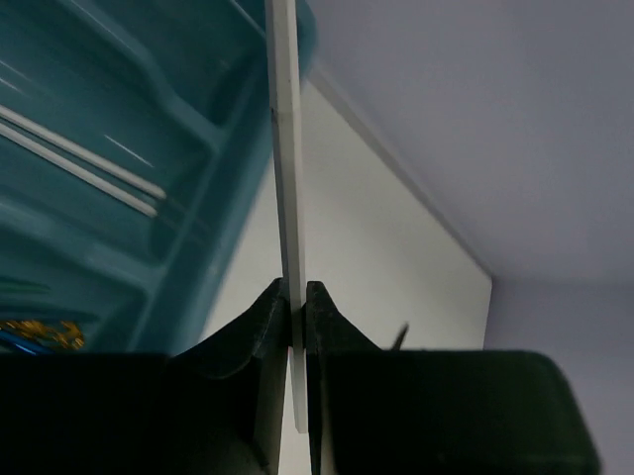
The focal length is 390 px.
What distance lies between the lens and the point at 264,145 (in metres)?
0.293

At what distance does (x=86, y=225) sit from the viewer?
10.79 inches

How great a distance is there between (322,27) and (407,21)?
9.3 centimetres

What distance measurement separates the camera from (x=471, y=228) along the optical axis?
71.5 centimetres

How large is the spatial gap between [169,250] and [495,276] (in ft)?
2.608

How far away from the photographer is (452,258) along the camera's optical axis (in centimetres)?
74.3

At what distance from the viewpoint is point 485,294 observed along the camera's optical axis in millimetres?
870

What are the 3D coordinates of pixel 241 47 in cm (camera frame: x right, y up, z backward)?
(-6.3, 17.1, -33.6)

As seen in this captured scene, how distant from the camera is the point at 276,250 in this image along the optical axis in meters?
0.417

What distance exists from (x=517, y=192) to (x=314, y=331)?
582 mm

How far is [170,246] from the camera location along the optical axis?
0.939ft

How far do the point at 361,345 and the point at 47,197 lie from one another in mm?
261

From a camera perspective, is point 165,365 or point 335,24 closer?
point 165,365

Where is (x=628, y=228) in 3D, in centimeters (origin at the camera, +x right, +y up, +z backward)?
(47.2, 2.3, -57.2)

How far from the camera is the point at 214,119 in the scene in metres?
0.318

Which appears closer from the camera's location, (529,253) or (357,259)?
(357,259)

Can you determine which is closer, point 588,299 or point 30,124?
point 30,124
